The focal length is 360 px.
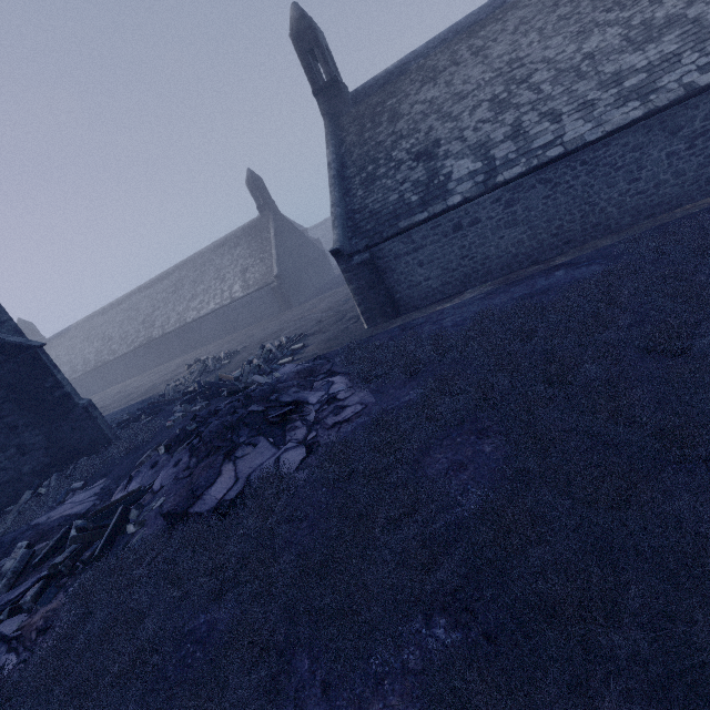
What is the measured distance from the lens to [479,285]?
12461mm

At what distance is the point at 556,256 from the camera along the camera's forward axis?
11.5 metres

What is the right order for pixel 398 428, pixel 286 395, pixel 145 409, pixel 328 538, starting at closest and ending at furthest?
pixel 328 538, pixel 398 428, pixel 286 395, pixel 145 409

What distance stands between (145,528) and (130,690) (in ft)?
13.0

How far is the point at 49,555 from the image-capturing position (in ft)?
24.7

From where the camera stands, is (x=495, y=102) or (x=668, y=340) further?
(x=495, y=102)

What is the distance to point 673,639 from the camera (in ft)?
7.28

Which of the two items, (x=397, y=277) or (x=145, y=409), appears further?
(x=145, y=409)

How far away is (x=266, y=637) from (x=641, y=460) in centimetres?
405

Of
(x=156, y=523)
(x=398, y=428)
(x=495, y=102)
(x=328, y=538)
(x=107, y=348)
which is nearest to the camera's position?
(x=328, y=538)

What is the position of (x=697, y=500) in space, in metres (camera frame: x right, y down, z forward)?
(2.76, 1.18, 2.86)

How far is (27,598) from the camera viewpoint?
6211mm

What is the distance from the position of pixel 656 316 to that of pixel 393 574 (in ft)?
18.6

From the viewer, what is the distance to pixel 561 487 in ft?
12.0

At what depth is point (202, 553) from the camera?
533cm

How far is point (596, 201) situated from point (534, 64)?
213 inches

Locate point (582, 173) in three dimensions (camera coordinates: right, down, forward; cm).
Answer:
(685, -545, 1066)

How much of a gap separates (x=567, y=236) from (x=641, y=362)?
25.5 feet

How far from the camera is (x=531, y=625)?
9.18 feet

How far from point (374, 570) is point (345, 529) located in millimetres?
846

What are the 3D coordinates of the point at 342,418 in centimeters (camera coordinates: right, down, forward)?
(-28, 140, 780)

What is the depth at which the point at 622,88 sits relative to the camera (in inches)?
403

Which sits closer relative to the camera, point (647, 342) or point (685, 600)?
point (685, 600)
